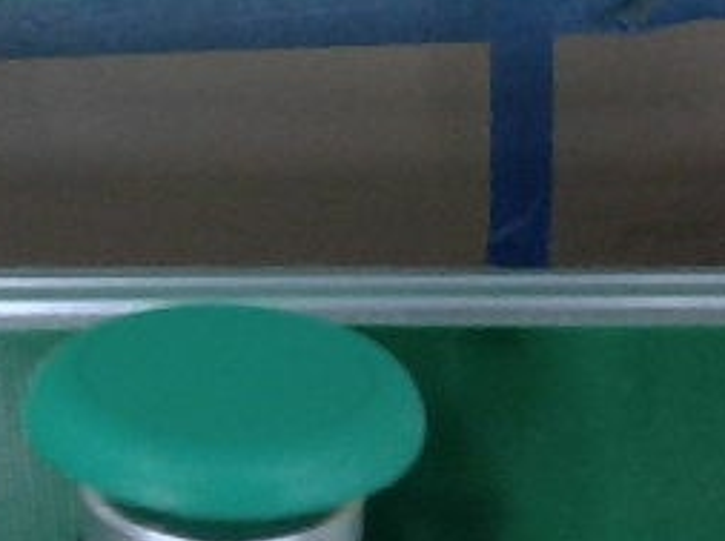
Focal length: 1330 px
Please tell me how long the green-capped button at (199, 413) is. Report lengths in inches. Just the number.
1.5
the depth at the green-capped button at (199, 413) in inches? Just the number.
5.1
